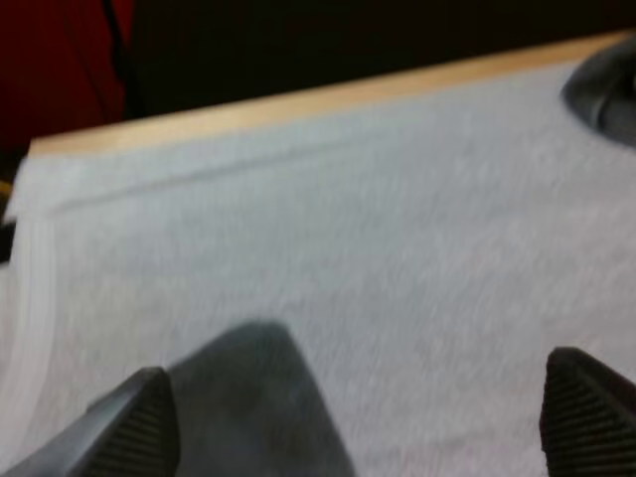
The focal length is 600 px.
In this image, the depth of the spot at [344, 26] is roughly 72.3 cm.
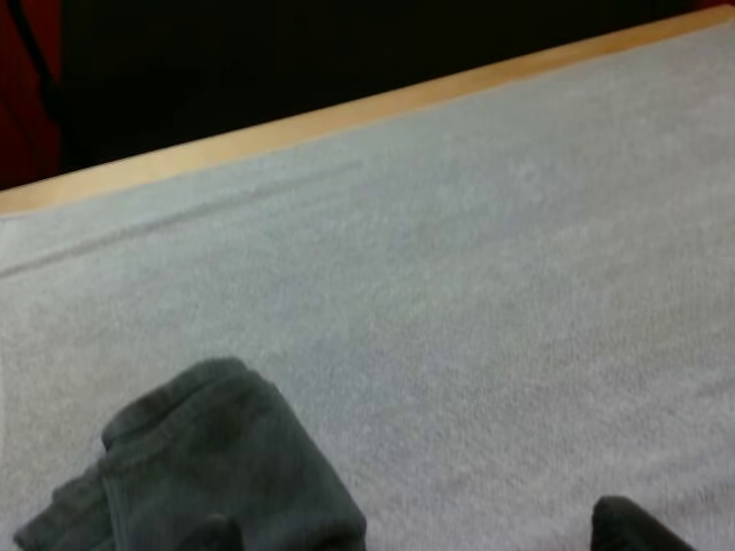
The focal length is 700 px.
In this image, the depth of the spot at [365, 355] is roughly 45.6 cm.
